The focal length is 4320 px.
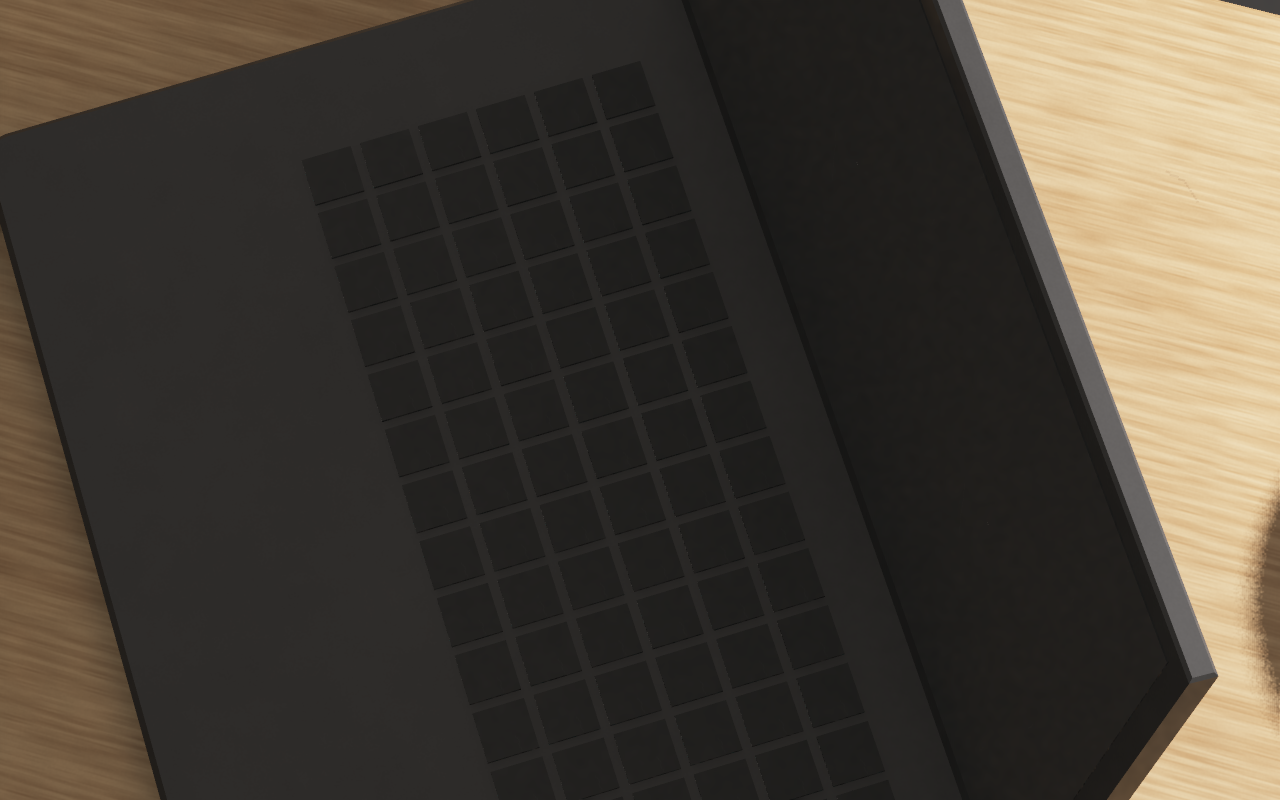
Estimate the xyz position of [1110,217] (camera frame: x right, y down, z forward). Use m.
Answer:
(0.147, -0.057, 1.349)

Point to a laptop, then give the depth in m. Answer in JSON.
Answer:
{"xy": [598, 418], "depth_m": 1.318}

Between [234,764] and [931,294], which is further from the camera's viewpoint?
[234,764]

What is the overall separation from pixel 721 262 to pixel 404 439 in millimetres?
113

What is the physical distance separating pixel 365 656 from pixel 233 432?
8.4 centimetres

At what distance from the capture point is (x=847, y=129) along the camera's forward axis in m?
1.23

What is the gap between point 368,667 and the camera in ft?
4.24

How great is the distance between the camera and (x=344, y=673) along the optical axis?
129.0 cm

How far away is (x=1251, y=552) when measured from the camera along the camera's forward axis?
130.7 cm

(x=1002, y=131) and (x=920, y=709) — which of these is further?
(x=920, y=709)

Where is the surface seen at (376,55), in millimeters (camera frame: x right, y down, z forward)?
(-83, -109, 1365)

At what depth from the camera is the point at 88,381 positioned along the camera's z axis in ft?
4.36

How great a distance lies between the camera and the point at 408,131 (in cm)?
135.4

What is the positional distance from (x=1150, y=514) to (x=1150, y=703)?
50 millimetres

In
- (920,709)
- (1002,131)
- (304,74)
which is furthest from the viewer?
(304,74)

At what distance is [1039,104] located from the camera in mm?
1365

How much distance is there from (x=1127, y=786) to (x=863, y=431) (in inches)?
7.10

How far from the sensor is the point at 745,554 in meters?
1.30
